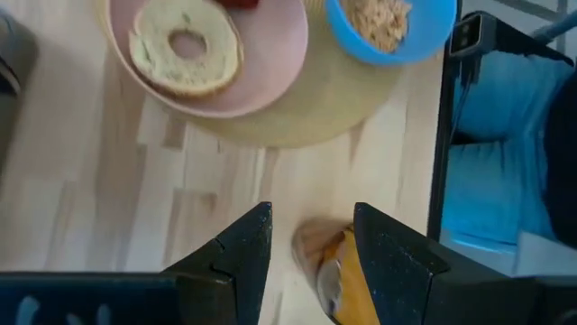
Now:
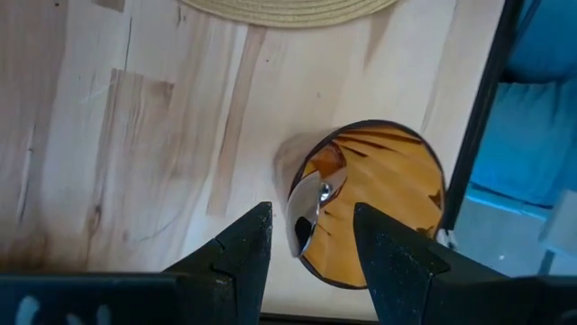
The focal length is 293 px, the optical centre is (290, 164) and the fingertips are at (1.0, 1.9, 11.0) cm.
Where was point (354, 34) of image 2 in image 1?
[339, 145]
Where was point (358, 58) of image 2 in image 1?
[344, 160]
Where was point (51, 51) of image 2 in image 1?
[134, 181]
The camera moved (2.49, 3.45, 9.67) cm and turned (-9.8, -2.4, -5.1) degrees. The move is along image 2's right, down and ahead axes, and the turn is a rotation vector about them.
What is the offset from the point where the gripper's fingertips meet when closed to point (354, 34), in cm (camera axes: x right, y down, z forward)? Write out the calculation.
Match in image 1: (339, 145)
Lens distortion: small
Corrected for the turn = (339, 145) rotated by (9.8, 2.4, 5.1) degrees = (357, 98)
Shift in y = 98 − 34 = 64 px
Pixels from centre = 98 − 164 = -66 px
Depth = (focal length × move down − pixels from centre × move ahead) ÷ shift = (293 × 3.45 − (-66) × 9.67) ÷ 64 = (1010.85 − (-638.22)) ÷ 64 = 1649.07 ÷ 64 = 25.8 cm
Right of the camera = (x − centre x) × depth ÷ focal length = (354 − 290) × 25.8 ÷ 293 = 5.6 cm
Down from the camera = (y − centre y) × depth ÷ focal length = (34 − 164) × 25.8 ÷ 293 = -11.4 cm
Offset = (right, down, depth) − fingertips = (5.6, -11.4, 25.8) − (1.0, 1.9, 11.0) = (4.6, -13.3, 14.8) cm
Between the fingers? no
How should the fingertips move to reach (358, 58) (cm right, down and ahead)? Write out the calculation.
Match in image 1: (344, 160)
Lens distortion: small
Corrected for the turn = (344, 160) rotated by (9.8, 2.4, 5.1) degrees = (360, 115)
Shift in y = 115 − 58 = 57 px
Pixels from centre = 115 − 164 = -49 px
Depth = (focal length × move down − pixels from centre × move ahead) ÷ shift = (293 × 3.45 − (-49) × 9.67) ÷ 57 = (1010.85 − (-473.83)) ÷ 57 = 1484.68 ÷ 57 = 26.0 cm
Right of the camera = (x − centre x) × depth ÷ focal length = (358 − 290) × 26.0 ÷ 293 = 6.0 cm
Down from the camera = (y − centre y) × depth ÷ focal length = (58 − 164) × 26.0 ÷ 293 = -9.4 cm
Offset = (right, down, depth) − fingertips = (6.0, -9.4, 26.0) − (1.0, 1.9, 11.0) = (5.0, -11.3, 15.0) cm
Between the fingers? no
